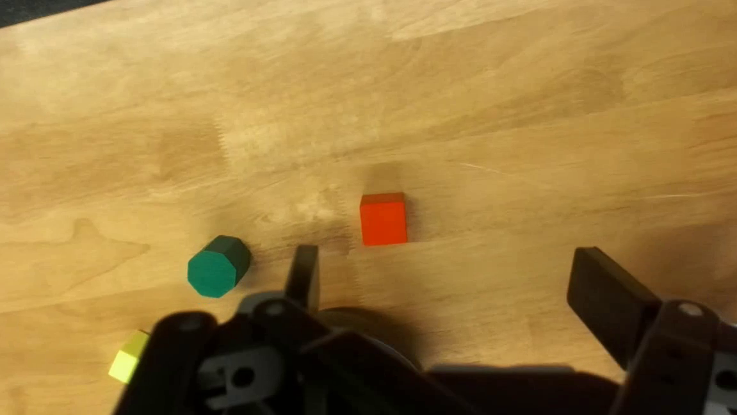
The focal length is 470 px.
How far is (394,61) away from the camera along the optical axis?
338mm

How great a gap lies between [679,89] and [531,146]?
0.105 meters

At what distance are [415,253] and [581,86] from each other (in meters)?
0.171

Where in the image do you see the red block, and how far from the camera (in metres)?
(383,219), 0.340 metres

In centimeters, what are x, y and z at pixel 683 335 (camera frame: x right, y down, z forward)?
(6.8, 2.8, 10.4)

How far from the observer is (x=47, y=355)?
0.424m

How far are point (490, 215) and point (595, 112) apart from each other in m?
0.103

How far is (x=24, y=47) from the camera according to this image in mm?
350

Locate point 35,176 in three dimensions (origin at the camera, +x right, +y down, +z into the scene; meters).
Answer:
(-0.272, -0.025, 0.377)

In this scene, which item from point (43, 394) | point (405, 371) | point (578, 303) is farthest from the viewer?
point (43, 394)

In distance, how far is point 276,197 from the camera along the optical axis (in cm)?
37.1

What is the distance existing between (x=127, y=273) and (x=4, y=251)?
109 mm

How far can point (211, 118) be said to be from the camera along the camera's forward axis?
14.04 inches

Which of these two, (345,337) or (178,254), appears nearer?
(345,337)

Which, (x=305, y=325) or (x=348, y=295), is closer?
(x=305, y=325)

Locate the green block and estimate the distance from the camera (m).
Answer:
(213, 272), 0.350 m

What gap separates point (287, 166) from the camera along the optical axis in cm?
36.3

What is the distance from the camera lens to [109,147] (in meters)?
0.367

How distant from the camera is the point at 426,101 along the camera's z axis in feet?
1.131
